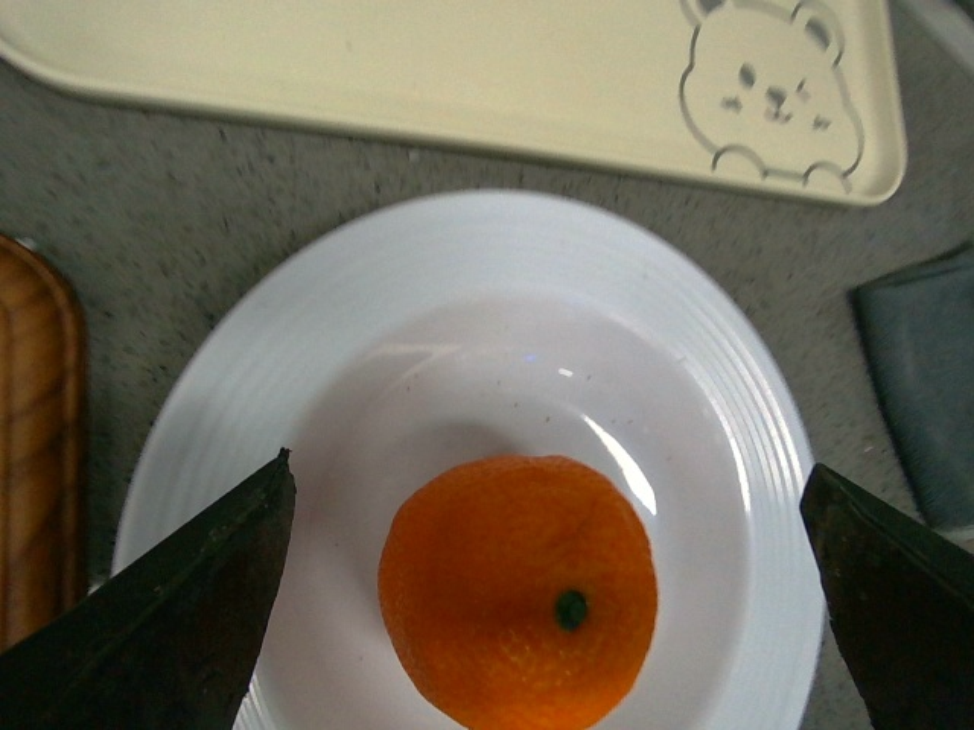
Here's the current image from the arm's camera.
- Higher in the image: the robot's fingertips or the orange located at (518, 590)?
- The robot's fingertips.
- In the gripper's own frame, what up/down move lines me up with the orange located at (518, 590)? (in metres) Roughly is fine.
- Down by 0.04 metres.
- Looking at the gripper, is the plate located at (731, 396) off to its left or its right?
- Right.
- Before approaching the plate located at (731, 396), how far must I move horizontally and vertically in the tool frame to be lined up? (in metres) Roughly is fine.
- Right by 0.07 metres, then down by 0.04 metres.
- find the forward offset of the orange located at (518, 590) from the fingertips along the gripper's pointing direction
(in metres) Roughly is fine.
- 0.01 metres.
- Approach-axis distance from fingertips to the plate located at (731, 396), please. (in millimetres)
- 96 millimetres.
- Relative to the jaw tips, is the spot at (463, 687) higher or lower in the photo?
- Lower.
